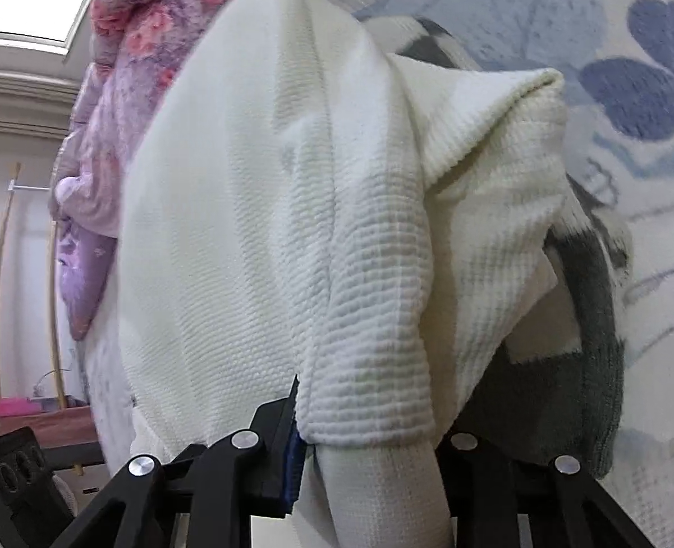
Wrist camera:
- Please determine how far apart pixel (593, 161) and the grey knit garment near (591, 373) are. Answer in mm. Digits only.
= 130
- Please determine how far apart pixel (607, 376) and pixel (308, 45) are. Answer in mm. Digits only.
= 213
- Please determine how far apart pixel (323, 35) and pixel (152, 41) are. Answer in mm. Digits only.
= 507
